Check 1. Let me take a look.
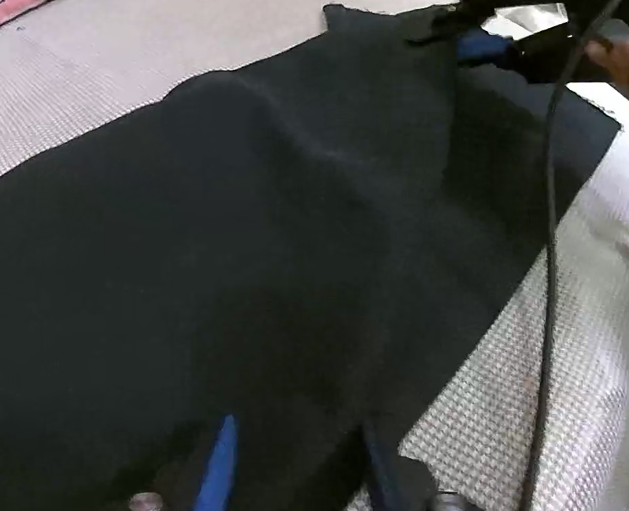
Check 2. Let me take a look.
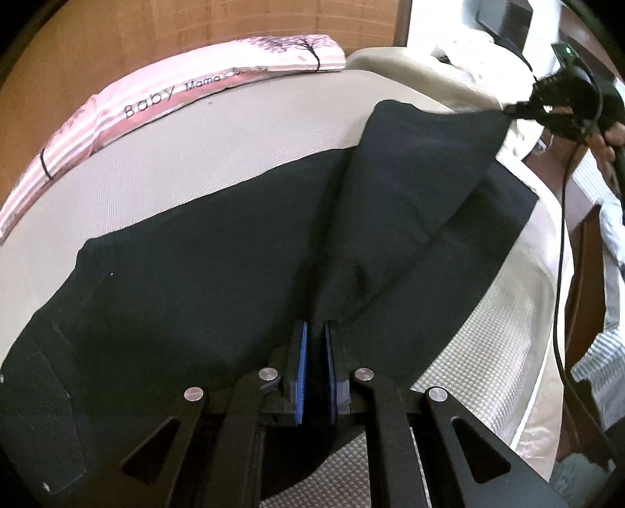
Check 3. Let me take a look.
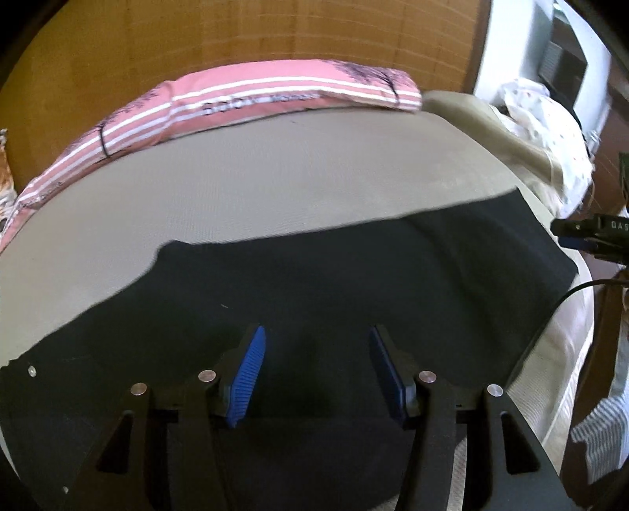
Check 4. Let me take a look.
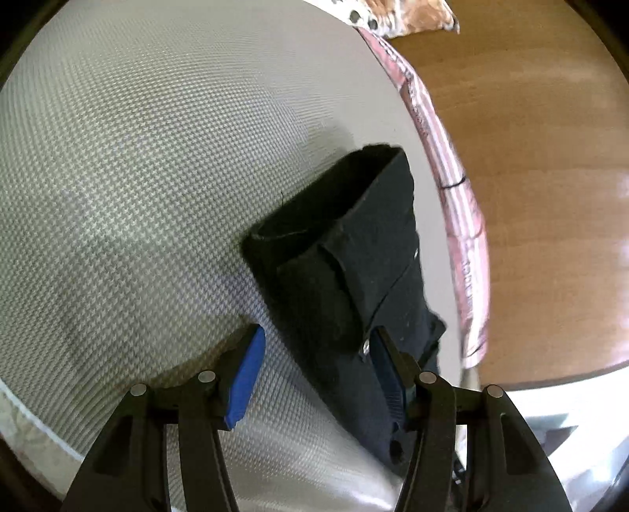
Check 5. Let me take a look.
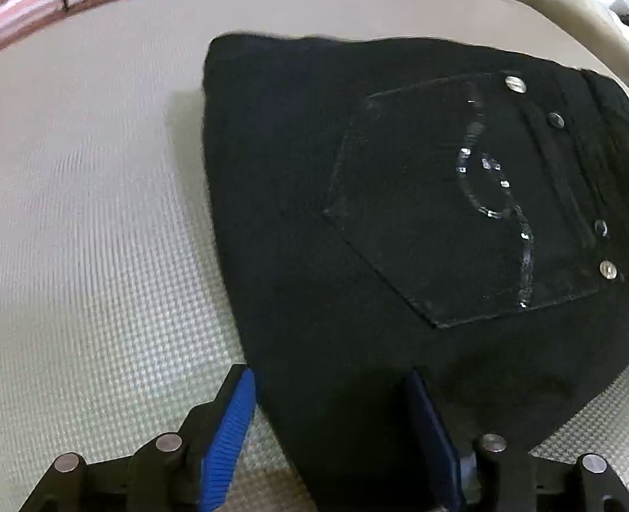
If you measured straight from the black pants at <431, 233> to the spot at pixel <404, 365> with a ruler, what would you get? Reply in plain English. Estimated: 54 mm.
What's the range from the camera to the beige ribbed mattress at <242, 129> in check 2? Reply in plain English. 265 mm, roughly.
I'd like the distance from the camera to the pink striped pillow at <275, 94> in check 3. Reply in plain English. Depth: 333 mm.
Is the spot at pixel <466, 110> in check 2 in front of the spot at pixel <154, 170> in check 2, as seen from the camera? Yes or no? no
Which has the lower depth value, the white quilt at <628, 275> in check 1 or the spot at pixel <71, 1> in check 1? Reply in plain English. The white quilt at <628, 275> in check 1.
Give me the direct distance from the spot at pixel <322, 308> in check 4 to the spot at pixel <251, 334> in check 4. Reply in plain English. It comes to 34 mm.
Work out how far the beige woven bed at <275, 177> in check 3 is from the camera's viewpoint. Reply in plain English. About 269 mm from the camera.
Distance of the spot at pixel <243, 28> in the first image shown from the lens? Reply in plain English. I'd say 291 mm.
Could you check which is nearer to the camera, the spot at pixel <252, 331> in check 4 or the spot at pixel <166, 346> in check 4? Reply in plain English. The spot at pixel <166, 346> in check 4 is closest.
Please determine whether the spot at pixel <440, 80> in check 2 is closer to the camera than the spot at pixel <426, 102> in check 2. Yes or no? no
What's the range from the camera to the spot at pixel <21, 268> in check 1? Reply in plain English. Its depth is about 144 mm.
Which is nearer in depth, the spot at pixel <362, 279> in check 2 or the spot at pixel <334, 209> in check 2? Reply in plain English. Looks like the spot at pixel <362, 279> in check 2.
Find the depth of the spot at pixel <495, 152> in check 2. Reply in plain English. 202 mm.
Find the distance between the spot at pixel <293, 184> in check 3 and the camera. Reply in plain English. Depth: 262 mm.
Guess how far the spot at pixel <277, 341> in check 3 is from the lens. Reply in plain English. Close to 161 mm.
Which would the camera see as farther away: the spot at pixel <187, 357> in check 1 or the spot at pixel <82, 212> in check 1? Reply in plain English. That would be the spot at pixel <82, 212> in check 1.
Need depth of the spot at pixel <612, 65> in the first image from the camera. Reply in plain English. I'd estimate 165 mm.
